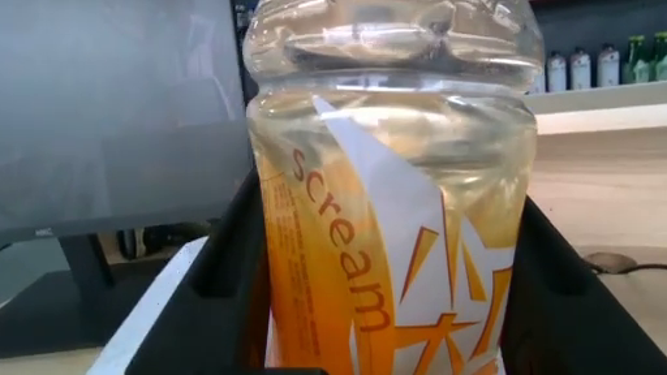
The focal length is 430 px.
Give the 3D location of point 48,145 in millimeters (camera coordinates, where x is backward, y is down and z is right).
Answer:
(-483, -48, -322)

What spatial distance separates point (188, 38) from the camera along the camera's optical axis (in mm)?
454

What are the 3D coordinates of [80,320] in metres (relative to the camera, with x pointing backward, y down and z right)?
(-0.513, 0.160, -0.303)

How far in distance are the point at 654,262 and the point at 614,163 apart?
113 mm

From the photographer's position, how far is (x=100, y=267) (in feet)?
1.790

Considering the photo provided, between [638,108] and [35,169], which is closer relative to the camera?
[638,108]

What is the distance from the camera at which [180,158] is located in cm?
47.0

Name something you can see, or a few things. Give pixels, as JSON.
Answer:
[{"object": "orange-labelled bottle", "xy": [394, 185]}]

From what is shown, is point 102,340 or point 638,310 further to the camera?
point 102,340

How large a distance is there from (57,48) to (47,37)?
0.016m

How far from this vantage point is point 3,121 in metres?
0.483

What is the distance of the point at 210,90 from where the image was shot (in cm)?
45.8

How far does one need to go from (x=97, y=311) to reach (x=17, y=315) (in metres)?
0.120

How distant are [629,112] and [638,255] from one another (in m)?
0.194

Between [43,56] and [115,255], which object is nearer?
[43,56]

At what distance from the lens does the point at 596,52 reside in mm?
1619

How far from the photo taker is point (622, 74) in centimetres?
152.2

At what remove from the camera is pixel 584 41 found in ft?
5.326
